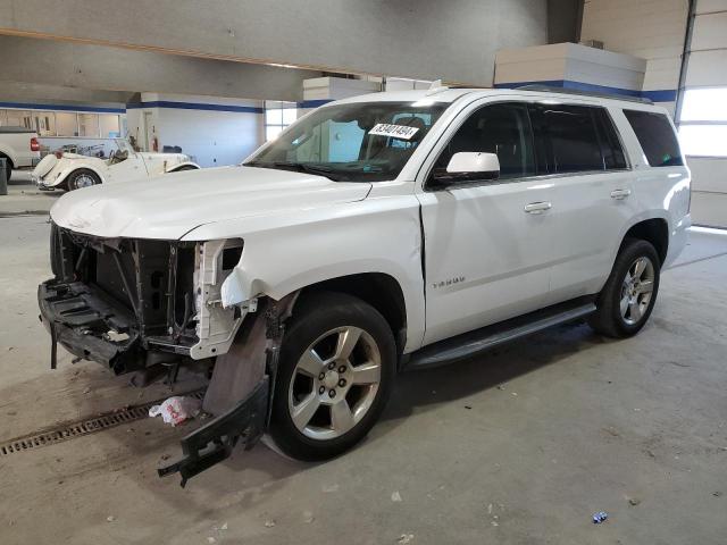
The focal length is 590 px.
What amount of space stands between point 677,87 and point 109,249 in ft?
42.0

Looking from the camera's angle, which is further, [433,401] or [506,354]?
[506,354]

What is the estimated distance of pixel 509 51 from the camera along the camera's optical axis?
12.8 metres

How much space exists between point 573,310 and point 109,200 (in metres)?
3.02

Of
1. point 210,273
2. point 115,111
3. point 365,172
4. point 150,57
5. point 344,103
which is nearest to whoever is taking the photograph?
point 210,273

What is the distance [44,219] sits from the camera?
10547 mm

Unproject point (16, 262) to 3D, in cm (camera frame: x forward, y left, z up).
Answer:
(698, 413, 11)

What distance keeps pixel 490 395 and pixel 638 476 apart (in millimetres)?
1018

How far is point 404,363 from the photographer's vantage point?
3.16 metres

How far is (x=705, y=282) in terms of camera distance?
6902 mm

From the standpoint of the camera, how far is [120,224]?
251 cm

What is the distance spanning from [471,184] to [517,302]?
0.84 metres

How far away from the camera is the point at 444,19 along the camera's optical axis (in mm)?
12039

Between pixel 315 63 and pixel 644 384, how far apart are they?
330 inches

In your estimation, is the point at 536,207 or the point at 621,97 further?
the point at 621,97

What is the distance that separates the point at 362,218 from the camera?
2711 mm

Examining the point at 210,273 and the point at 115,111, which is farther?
the point at 115,111

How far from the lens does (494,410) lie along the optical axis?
137 inches

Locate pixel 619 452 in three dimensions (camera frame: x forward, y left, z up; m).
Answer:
(3.05, -1.33, -0.94)

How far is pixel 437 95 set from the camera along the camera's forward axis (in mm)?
3428

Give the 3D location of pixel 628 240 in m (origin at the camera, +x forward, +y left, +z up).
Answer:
(4.44, -2.01, 0.25)

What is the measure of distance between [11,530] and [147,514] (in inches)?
20.2

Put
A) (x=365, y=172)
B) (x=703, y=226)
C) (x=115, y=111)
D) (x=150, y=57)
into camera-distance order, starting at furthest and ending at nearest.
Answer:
(x=115, y=111)
(x=150, y=57)
(x=703, y=226)
(x=365, y=172)
